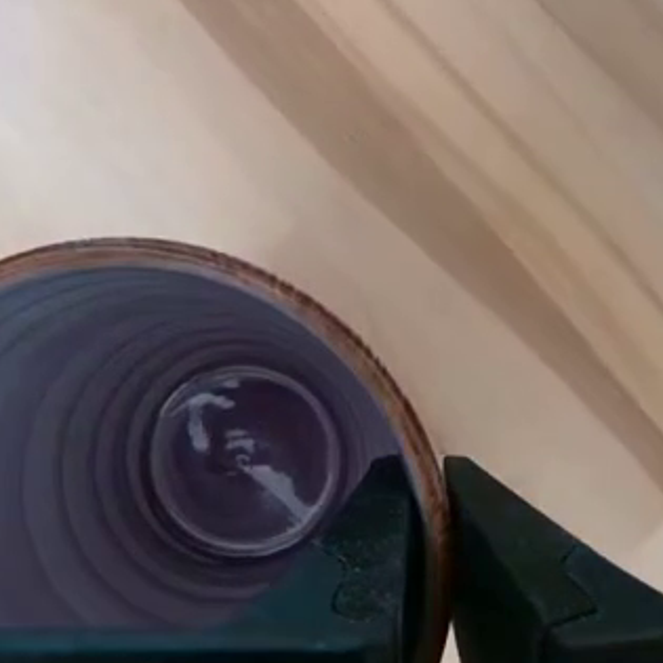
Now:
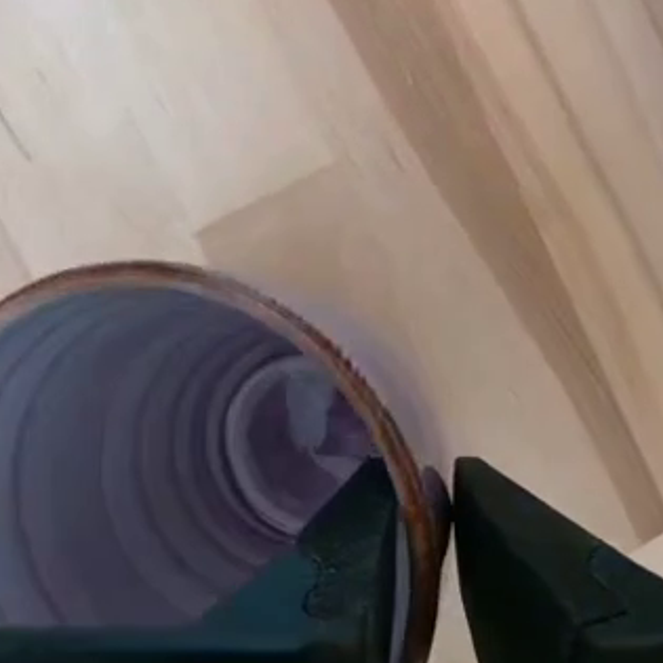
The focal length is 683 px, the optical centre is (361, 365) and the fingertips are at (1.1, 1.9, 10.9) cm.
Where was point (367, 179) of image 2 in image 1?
[320, 228]
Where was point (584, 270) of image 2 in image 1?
[558, 270]
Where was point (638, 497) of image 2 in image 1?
out of view
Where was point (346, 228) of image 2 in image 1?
[308, 270]
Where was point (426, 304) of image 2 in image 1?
[414, 334]
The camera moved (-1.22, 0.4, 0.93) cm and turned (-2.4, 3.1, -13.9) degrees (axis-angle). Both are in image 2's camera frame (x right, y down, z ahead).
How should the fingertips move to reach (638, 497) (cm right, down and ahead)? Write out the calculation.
In image 1: out of view, so can't triangulate
Depth ≈ 22.1 cm
Right of the camera = (x - centre x) * depth / focal length = (638 - 361) * 22.1 / 683 = 9.0 cm
Down from the camera = (y - centre y) * depth / focal length = (497 - 365) * 22.1 / 683 = 4.3 cm
From the fingertips = (right, down, depth) - fingertips = (9.0, 4.3, 22.1) - (1.1, 1.9, 10.9) = (7.9, 2.4, 11.2) cm
Between the fingers? no
